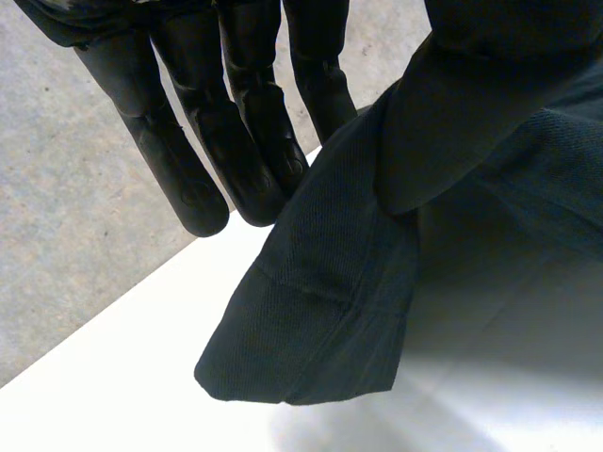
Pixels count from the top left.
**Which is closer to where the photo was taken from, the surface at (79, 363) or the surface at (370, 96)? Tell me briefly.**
The surface at (79, 363) is in front.

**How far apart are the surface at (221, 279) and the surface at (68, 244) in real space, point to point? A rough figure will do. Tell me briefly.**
Around 290 mm, point to point.

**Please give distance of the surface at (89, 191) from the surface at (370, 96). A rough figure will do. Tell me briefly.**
About 584 mm, straight-line.

